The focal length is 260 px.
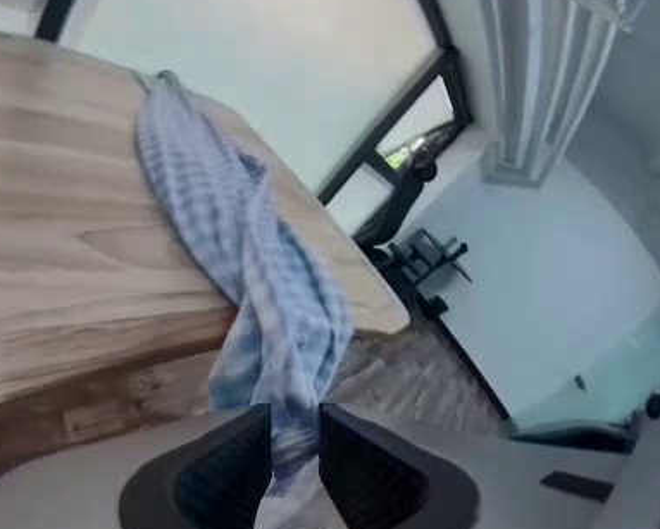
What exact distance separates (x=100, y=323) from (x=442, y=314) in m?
3.274

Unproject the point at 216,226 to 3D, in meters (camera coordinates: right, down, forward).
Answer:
(-0.098, -0.034, 0.211)

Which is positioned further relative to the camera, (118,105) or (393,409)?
(393,409)

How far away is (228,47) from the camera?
2.668 ft

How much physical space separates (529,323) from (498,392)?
0.862 m

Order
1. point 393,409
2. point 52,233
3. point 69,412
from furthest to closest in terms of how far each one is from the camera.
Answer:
point 393,409, point 52,233, point 69,412

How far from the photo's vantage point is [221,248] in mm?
199

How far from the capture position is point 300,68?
106.9 centimetres

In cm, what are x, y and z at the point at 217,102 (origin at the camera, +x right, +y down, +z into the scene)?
(-32.1, -49.3, 66.8)

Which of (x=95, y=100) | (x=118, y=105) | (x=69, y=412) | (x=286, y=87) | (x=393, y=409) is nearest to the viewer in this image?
(x=69, y=412)

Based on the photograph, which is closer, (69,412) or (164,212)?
(69,412)

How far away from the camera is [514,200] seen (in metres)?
2.677

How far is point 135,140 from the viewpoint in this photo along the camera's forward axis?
244 mm

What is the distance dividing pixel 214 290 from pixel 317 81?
137.8 cm

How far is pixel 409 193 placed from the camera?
165.3 centimetres

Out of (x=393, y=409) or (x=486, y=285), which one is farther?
(x=486, y=285)

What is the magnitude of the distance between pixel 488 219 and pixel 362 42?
241.1 cm

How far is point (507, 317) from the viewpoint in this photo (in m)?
2.640

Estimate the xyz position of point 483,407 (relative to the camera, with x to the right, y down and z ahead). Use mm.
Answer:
(1701, 1511, 2438)

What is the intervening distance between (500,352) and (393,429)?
10.965 feet

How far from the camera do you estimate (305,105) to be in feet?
4.127

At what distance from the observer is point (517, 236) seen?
8.668 ft

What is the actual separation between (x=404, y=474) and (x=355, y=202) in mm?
2327
